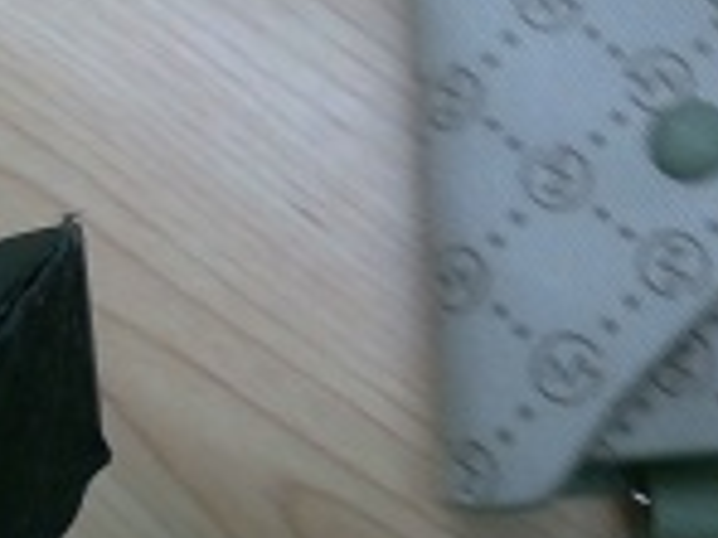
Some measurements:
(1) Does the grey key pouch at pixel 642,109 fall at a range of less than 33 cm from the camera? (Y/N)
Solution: Y
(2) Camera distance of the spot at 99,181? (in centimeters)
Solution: 16.1 cm
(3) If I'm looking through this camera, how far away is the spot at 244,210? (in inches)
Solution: 6.3 in
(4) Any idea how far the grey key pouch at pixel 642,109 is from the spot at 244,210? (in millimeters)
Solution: 61 mm
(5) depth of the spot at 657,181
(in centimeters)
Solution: 13.1 cm
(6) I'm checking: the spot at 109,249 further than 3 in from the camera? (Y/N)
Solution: Y
